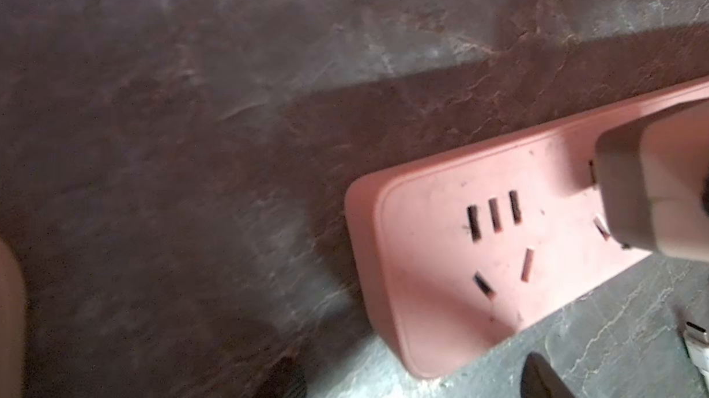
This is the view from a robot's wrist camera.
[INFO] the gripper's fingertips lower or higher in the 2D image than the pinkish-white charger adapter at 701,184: Lower.
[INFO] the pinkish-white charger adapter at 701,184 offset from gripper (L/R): Right by 5.3 centimetres.
